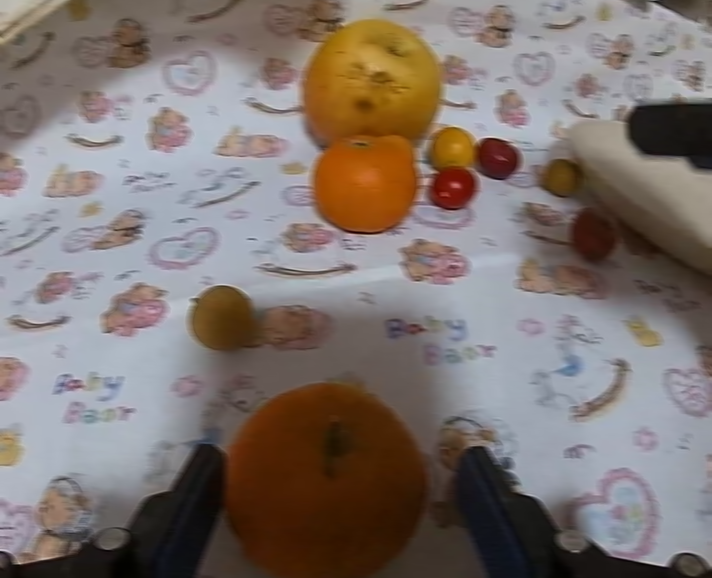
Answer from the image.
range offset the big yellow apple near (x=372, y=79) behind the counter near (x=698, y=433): 0.10 m
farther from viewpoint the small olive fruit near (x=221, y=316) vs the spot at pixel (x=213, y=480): the small olive fruit near (x=221, y=316)
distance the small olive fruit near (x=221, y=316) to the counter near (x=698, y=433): 0.19 m
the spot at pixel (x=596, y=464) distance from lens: 0.12 m
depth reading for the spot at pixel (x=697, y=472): 0.11 m
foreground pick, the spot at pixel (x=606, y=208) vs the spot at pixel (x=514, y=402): the spot at pixel (x=514, y=402)
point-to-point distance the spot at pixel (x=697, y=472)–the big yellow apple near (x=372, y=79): 0.24 m
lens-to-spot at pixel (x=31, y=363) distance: 0.15 m
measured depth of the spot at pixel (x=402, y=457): 0.09 m
